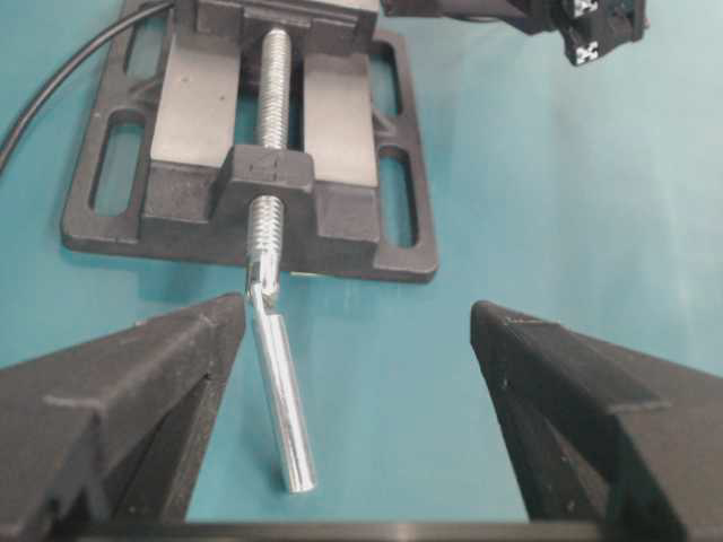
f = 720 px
Estimate depth: point (469, 62). -> 17.9in
Which is the more faraway one, point (294, 226) or point (477, 198)? -> point (477, 198)
what depth is point (577, 393) at -> 4.2in
In this picture, how far from the camera is point (266, 98)? -> 12.9in
Is point (646, 349) located more distant from the camera compared to point (520, 97)? -> no
